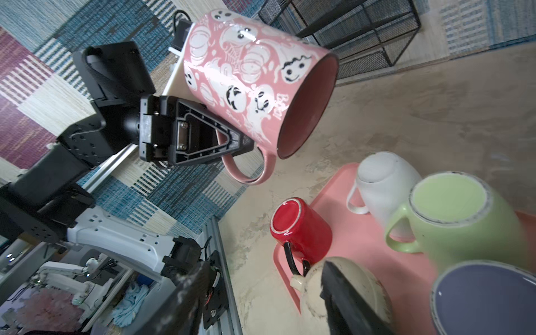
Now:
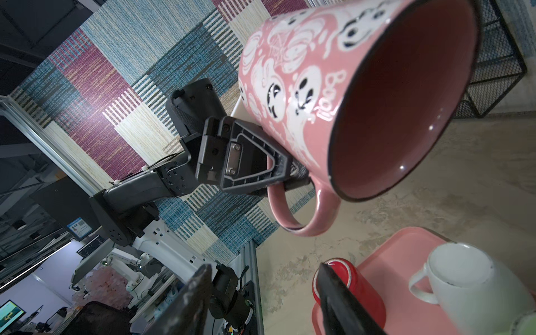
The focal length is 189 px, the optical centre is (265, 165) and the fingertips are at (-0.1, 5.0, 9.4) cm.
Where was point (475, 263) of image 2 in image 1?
[386, 162]
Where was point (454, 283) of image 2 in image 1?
[373, 181]
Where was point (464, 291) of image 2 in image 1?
[380, 183]
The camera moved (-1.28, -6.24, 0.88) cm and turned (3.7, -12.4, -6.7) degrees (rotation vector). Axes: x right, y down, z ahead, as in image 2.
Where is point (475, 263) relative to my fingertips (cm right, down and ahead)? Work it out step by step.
Match in image 1: (386, 162)
Lens distortion: small, but non-square pixels can throw off triangulation
Depth by eye ≈ 19.3 cm
Right of the camera ≈ 21.6 cm
Down from the camera ≈ 9.5 cm
From the fingertips = (right, down, depth) - fingertips = (21.6, 9.5, 19.3) - (-0.1, 5.0, 9.4) = (21.7, 4.5, 9.9) cm
Would closing now pinch that exact spot? no
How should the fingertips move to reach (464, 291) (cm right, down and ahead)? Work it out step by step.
Match in image 1: (380, 183)
Lens distortion: small, but non-square pixels can throw off triangulation
Depth by eye ≈ 18.7 cm
Right of the camera ≈ 19.8 cm
Down from the camera ≈ 11.7 cm
From the fingertips = (right, down, depth) - fingertips = (19.8, 11.7, 18.7) - (-0.1, 5.0, 9.4) = (19.9, 6.7, 9.3) cm
Would closing now pinch that exact spot? no
